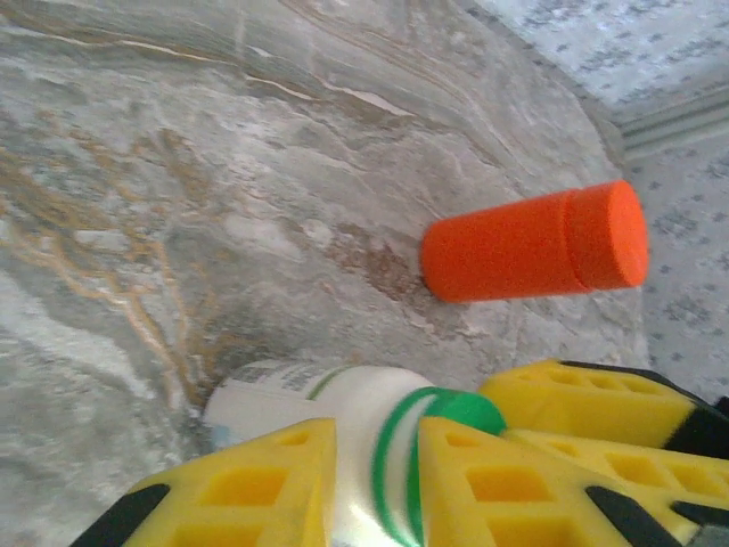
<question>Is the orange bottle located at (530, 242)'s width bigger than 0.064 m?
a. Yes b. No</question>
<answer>b</answer>
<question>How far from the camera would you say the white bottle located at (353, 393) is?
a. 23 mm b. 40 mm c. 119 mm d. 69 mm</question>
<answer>c</answer>
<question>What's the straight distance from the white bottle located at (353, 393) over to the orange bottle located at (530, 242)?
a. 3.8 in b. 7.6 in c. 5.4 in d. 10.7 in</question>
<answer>c</answer>
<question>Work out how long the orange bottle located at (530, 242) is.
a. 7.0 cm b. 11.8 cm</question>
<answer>b</answer>
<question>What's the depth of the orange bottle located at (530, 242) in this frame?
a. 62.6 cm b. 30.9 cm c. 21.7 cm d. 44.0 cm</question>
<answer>c</answer>
